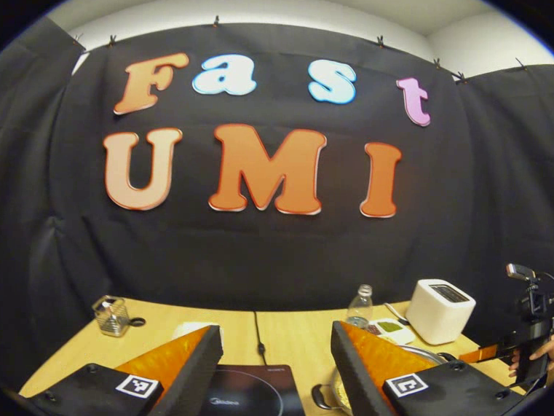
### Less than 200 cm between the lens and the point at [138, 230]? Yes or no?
yes

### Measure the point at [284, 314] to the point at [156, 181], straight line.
about 64.4 cm

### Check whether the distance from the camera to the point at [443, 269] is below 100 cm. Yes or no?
yes

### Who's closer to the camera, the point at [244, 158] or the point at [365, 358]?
the point at [365, 358]

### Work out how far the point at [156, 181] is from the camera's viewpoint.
about 66.9 cm

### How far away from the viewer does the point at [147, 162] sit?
about 66.2 cm

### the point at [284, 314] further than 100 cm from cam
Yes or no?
no

